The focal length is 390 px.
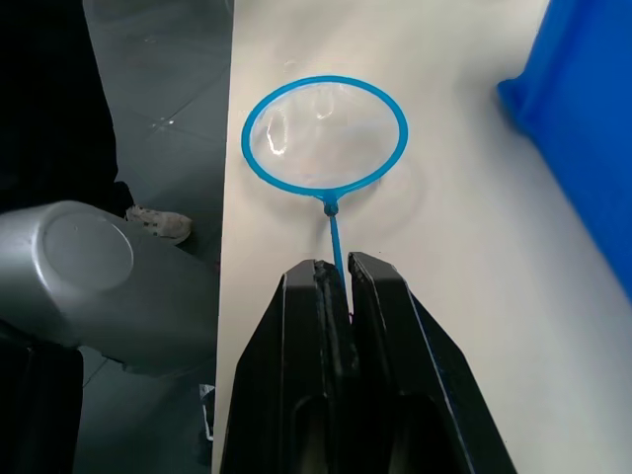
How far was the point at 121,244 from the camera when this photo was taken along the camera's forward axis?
277mm

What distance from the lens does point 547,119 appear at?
0.588 ft

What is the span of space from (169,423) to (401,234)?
0.79 m

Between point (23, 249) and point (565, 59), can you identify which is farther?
point (23, 249)

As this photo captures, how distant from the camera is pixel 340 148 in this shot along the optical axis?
0.19 m

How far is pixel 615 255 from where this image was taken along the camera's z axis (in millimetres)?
152

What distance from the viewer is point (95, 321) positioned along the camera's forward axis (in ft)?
0.84

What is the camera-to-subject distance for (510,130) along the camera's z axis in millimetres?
205

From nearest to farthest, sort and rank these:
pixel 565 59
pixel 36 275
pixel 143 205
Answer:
1. pixel 565 59
2. pixel 36 275
3. pixel 143 205

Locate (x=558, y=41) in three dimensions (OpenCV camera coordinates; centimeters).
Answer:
(10.0, -8.0, 15.9)

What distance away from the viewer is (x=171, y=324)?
1.038ft

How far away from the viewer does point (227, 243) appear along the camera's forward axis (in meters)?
0.17

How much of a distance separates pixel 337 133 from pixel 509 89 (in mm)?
102

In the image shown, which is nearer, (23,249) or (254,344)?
(254,344)

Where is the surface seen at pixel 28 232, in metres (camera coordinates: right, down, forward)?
(-0.174, -0.001, 0.230)

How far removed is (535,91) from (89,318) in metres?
0.29

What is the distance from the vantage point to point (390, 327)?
0.212ft

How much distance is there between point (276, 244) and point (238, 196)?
35 millimetres

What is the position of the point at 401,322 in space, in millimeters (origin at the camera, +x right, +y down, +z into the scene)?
(14, 15, 66)

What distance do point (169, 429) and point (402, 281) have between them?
0.85 metres

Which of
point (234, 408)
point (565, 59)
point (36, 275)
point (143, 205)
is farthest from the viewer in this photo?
point (143, 205)

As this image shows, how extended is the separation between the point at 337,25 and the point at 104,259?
0.791 feet
